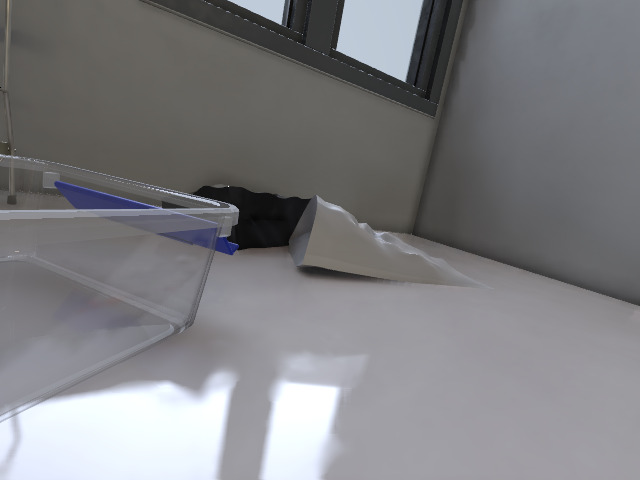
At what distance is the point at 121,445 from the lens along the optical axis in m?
0.105

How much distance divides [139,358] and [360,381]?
0.114 m

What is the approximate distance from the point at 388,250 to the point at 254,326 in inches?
9.32

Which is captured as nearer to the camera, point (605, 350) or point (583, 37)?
point (605, 350)

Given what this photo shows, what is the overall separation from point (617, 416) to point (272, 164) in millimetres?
635

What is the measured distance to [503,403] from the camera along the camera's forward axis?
0.169 m

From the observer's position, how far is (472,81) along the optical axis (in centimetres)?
79.7

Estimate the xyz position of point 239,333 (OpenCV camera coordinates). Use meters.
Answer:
(-0.051, 0.059, 0.190)

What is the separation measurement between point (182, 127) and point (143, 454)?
589mm

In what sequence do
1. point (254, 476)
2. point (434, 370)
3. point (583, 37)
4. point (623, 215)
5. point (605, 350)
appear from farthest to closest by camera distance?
point (583, 37) > point (623, 215) > point (605, 350) > point (434, 370) > point (254, 476)

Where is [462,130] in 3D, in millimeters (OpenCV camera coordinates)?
(383, -294, 813)

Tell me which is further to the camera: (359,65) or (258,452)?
(359,65)

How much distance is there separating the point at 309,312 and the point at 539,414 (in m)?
0.153

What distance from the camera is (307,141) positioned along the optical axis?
0.704 m

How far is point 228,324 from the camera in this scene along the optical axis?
19.8 cm

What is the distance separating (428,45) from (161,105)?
2.308 ft

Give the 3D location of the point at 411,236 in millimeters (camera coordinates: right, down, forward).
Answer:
(269, -10, 890)

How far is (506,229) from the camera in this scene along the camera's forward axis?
27.45 inches

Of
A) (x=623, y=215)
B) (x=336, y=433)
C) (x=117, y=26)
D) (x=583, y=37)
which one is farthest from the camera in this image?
(x=583, y=37)

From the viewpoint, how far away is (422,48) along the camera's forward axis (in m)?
0.832

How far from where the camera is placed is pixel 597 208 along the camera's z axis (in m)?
0.560

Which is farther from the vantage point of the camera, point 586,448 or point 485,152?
point 485,152

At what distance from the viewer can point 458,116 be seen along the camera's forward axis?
82.6cm
